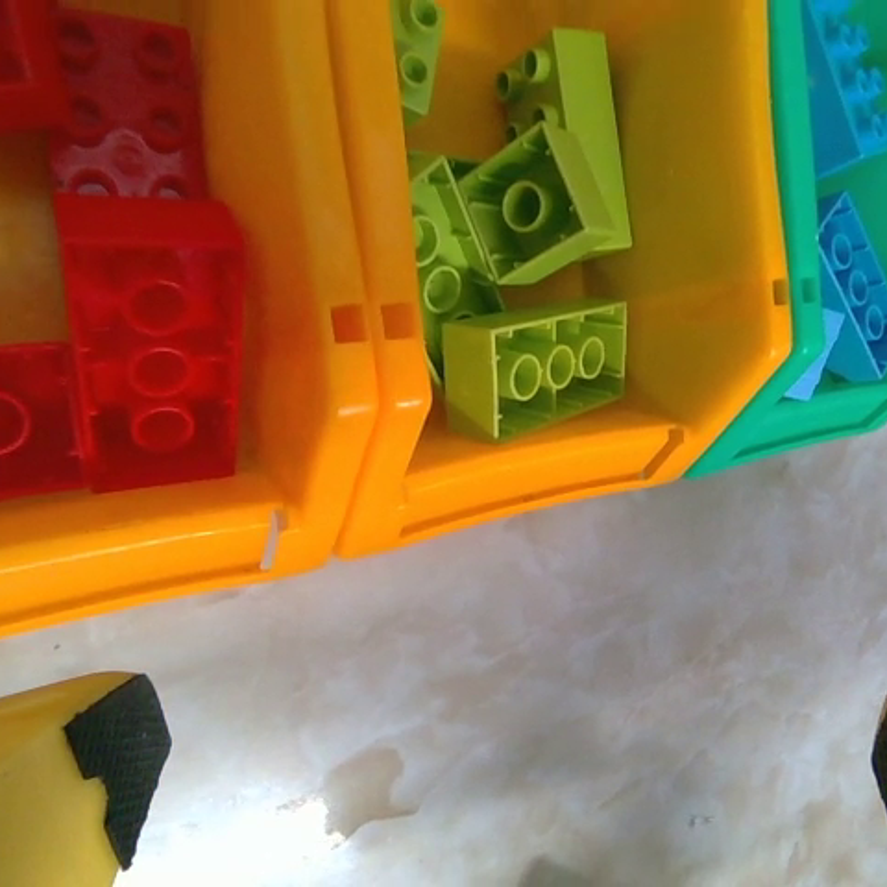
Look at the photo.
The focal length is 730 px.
Input: Would a block dropped immediately to the image-right of the red lego at (150,267) crowd the space between the red lego at (150,267) and the blue lego at (858,291)?
A. no
B. yes
Output: B
Input: Suppose the robot is aiming for the red lego at (150,267) but is positioned above the blue lego at (858,291) by mistake. To fix this, should it move right or left?
A. right
B. left
Output: B
Input: If you were aiming the camera, would you swing it right or left to put the orange plastic bin at (701,278) dead centre?
A. right
B. left
Output: A
Input: If a depth cutoff kept only the closer of the red lego at (150,267) and the blue lego at (858,291), would the red lego at (150,267) be kept?
A. no
B. yes
Output: B
